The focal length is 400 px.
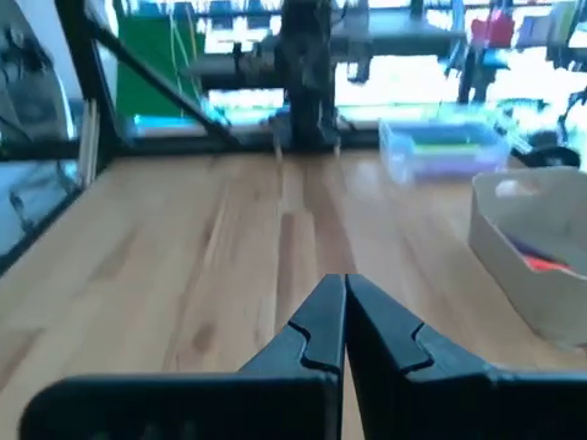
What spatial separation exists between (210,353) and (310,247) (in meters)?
0.180

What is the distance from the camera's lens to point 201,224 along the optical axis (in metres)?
0.542

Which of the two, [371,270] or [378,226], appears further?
[378,226]

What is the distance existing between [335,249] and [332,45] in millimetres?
270

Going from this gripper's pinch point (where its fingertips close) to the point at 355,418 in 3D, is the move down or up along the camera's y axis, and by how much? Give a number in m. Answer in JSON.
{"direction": "down", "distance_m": 0.130}

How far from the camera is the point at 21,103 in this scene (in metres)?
0.825

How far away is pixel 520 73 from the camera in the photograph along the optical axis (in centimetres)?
309.9

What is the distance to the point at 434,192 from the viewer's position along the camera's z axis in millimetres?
587

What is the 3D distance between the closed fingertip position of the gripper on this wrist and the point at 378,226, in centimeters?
41.9

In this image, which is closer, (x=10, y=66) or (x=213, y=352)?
(x=213, y=352)

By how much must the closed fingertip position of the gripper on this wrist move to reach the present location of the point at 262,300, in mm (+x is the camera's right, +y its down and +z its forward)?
(-46, 63, 300)

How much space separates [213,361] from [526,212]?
1.290 feet

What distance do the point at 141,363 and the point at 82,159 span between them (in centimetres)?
45.3

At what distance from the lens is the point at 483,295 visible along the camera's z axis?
0.398 metres

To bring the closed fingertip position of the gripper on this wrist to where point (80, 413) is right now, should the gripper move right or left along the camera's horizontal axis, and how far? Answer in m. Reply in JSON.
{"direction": "left", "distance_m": 0.034}

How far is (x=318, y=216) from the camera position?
1.785 feet

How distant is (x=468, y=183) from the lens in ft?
1.985

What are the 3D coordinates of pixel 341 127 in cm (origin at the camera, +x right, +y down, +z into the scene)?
(9.5, -17.9, 77.1)

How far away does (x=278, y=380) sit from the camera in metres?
0.036

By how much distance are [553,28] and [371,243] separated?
232.6 cm

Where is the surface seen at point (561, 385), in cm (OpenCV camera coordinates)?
(2.4, 1.5, 3.4)

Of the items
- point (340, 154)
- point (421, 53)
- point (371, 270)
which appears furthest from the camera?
point (421, 53)

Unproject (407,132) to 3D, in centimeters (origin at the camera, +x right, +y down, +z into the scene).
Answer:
(21.2, -16.1, 72.7)

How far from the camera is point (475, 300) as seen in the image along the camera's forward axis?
1.286 ft

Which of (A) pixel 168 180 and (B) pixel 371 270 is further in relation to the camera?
(A) pixel 168 180

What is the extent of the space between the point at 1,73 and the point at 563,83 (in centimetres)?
373.6

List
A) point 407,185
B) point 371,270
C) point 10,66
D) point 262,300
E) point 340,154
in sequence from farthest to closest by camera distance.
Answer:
point 10,66 → point 340,154 → point 407,185 → point 371,270 → point 262,300
